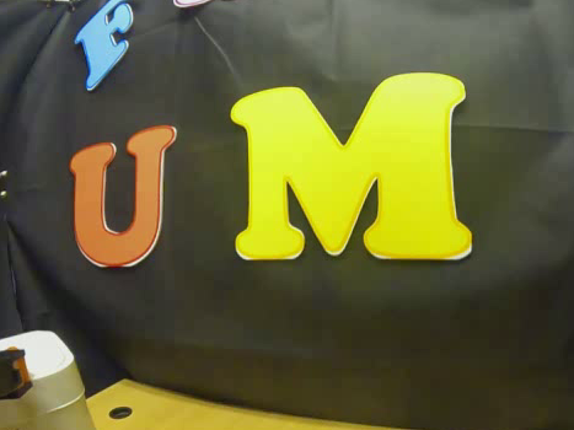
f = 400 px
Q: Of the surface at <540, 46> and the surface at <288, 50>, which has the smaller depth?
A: surface at <540, 46>
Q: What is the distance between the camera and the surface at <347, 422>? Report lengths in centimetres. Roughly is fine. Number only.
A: 59
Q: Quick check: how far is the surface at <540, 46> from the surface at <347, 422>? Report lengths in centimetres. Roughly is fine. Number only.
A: 77
